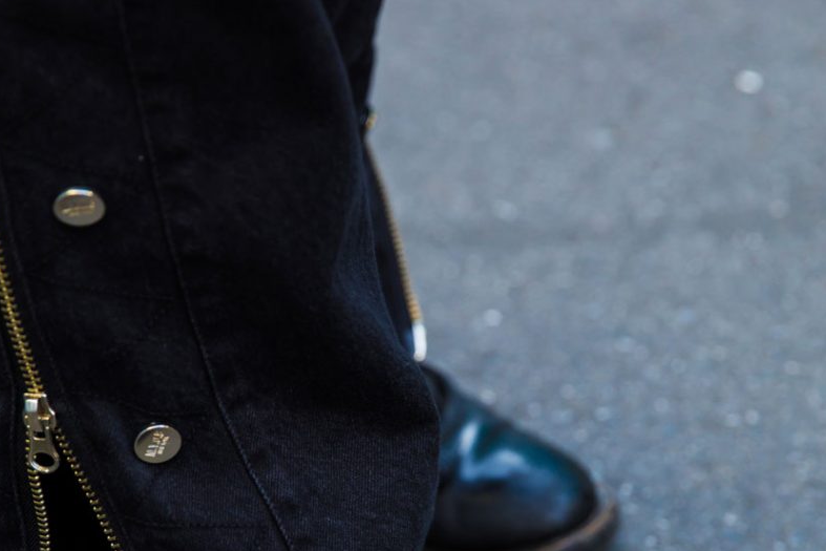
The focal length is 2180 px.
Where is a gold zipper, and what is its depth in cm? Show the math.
Position in the image: (401, 263)
Endpoints: (366, 141), (422, 361)
Span in pixels = √((422 − 366)² + (361 − 141)²) = 227 px
Physical span ≈ 10.7 cm
Distance from the camera = focal length × physical span ÷ span in pixels = 2180 × 10.7 ÷ 227 = 102.8 cm
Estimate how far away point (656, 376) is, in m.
1.21
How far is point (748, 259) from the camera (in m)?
1.31
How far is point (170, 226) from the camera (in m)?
0.71
